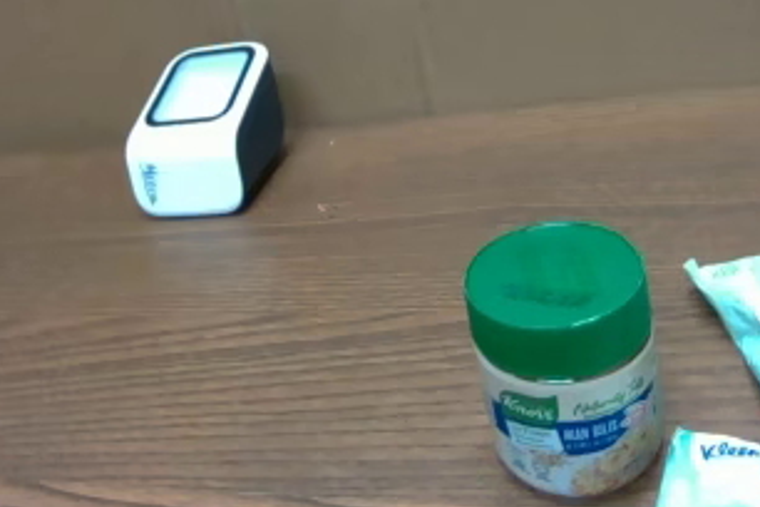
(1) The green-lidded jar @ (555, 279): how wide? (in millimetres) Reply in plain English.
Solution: The width across the green-lidded jar @ (555, 279) works out to 60 mm.
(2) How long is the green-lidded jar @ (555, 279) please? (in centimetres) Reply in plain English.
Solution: The physical length of the green-lidded jar @ (555, 279) comes to roughly 10 cm.
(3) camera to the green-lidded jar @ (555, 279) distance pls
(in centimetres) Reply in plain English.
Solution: From the viewpoint of this photo, the green-lidded jar @ (555, 279) is 29 cm away.
